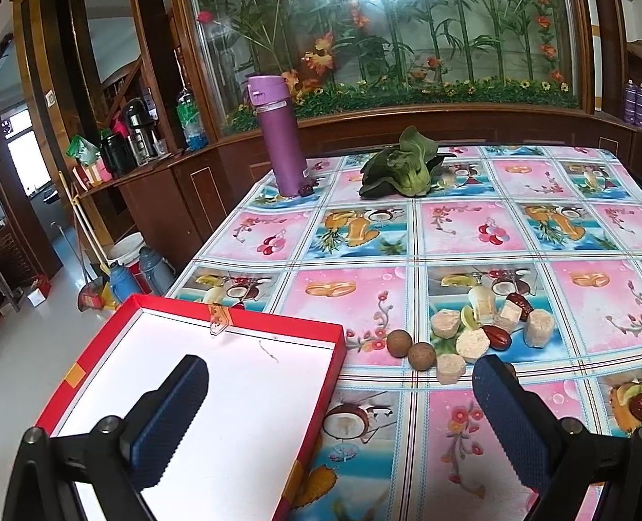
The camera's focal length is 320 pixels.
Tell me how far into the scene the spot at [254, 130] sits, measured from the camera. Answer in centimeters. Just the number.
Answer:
133.2
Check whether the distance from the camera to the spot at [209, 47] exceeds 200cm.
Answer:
no
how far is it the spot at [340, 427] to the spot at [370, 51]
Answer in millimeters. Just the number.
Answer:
1363
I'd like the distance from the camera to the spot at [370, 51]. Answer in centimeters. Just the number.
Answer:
110.8
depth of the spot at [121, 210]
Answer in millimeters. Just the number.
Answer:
1828
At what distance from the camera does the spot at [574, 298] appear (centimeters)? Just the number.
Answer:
23.3
